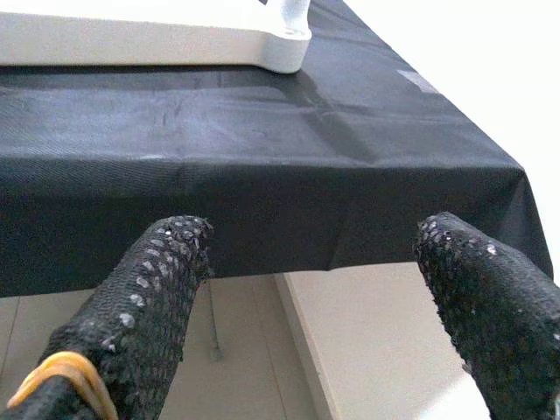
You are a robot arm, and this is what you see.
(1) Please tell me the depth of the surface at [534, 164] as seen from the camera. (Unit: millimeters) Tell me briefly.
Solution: The z-distance from the camera to the surface at [534, 164] is 366mm.
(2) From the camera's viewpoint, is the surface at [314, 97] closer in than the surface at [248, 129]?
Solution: no
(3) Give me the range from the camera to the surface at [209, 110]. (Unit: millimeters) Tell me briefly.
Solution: The surface at [209, 110] lies at roughly 284mm from the camera.
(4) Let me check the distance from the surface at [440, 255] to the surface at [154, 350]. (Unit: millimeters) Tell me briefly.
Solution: Straight-line distance, the surface at [440, 255] to the surface at [154, 350]: 68mm.
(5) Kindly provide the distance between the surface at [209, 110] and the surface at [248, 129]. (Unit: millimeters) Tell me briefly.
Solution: A straight line from the surface at [209, 110] to the surface at [248, 129] would be 37mm long.
